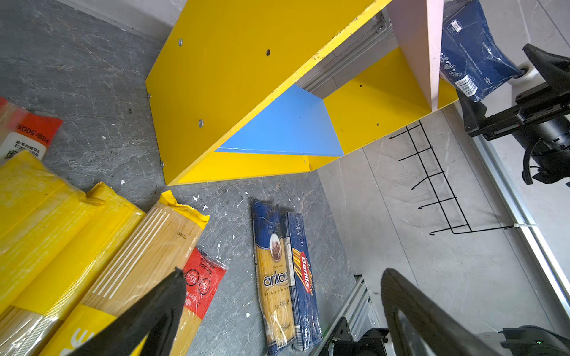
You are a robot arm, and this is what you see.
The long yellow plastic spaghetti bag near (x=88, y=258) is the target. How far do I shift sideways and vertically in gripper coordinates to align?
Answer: left by 8.6 in / down by 3.8 in
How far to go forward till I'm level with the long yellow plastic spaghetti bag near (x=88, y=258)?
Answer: 3.9 in
